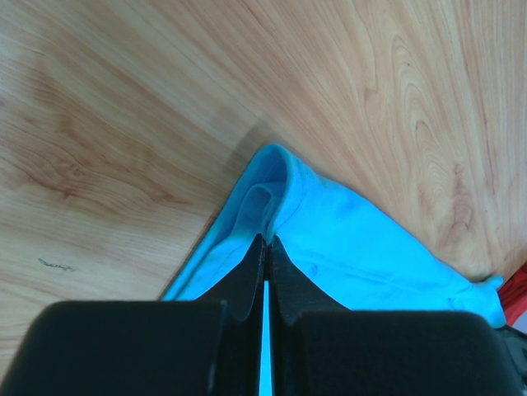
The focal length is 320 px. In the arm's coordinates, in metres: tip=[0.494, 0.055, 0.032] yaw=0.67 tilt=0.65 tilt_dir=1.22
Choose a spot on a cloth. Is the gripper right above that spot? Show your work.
Cloth: pixel (354, 252)
Where the gripper would land: (255, 233)
Gap right in the image: about 0.083 m
Gap up in the image: about -0.053 m
Image right, in the arm's axes = (cos(yaw), sin(yaw)) = (cos(0.67), sin(0.67)) = (0.784, 0.621)
Image up, in the arm's axes = (-sin(yaw), cos(yaw)) = (-0.621, 0.784)
Move = gap right * image right + gap up * image up = 0.083 * (0.784, 0.621) + (-0.053) * (-0.621, 0.784) = (0.098, 0.010) m
Target = tip + move = (0.494, 0.055) + (0.098, 0.010) = (0.592, 0.065) m
Distance to move = sqrt(0.098^2 + 0.010^2) = 0.099 m
Lined up (within 0.02 m)? 0.099 >= 0.02, so no
